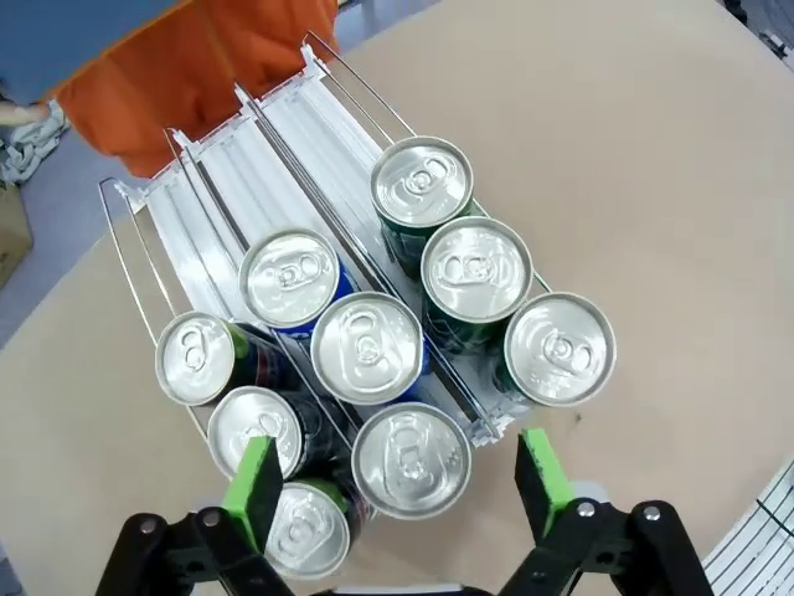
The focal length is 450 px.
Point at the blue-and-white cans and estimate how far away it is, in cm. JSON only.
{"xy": [369, 349], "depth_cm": 19.8}
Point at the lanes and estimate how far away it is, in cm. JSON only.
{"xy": [249, 163], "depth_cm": 38.5}
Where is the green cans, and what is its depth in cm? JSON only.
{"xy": [472, 266], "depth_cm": 20.2}
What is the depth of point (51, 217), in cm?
149.1
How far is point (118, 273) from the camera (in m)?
0.382
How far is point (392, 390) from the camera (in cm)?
19.2
